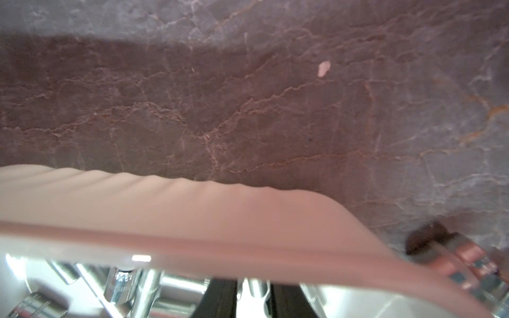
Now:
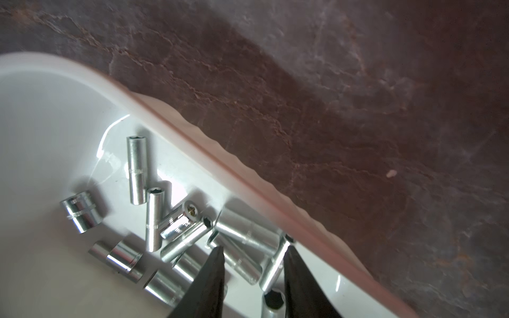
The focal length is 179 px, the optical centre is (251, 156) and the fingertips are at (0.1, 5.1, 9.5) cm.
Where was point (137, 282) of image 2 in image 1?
out of view
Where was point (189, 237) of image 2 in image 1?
[146, 285]
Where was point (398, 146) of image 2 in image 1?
[308, 27]
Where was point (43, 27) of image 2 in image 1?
out of view
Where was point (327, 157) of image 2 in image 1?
[232, 103]
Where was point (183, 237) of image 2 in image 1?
[139, 289]
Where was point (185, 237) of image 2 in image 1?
[139, 289]
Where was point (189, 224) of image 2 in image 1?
[131, 276]
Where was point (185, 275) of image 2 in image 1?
out of view
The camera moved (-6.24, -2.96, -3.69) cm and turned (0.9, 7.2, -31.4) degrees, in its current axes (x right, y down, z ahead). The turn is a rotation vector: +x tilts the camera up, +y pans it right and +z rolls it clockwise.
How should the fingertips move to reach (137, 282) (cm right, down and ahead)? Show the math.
Same point in image 1: out of view, so can't triangulate
Depth ≈ 15.0 cm
Right of the camera ≈ -9.5 cm
Down from the camera ≈ 9.9 cm
Offset = (right, down, depth) - fingertips = (-9.5, 9.9, 15.0) - (0.1, 5.1, 9.5) = (-9.6, 4.8, 5.5) cm
Between the fingers? no
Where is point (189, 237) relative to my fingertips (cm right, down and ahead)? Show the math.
Same point in image 1: (146, 285)
Lens distortion: small
Corrected for the turn = (146, 285) rotated by (-0.9, -7.2, 31.4) degrees = (51, 215)
Shift in x = 51 - 189 = -138 px
Pixels from centre = 51 - 251 = -200 px
Depth = (focal length * move right - pixels from centre * move ahead) / shift = (179 * (-6.24) - (-200) * (-3.69)) / (-138) = (-1116.96 - 738) / (-138) = -1854.96 / (-138) = 13.4 cm
Right of the camera ≈ -4.6 cm
Down from the camera ≈ 5.7 cm
Offset = (right, down, depth) - fingertips = (-4.6, 5.7, 13.4) - (0.1, 5.1, 9.5) = (-4.7, 0.6, 3.9) cm
Between the fingers? no
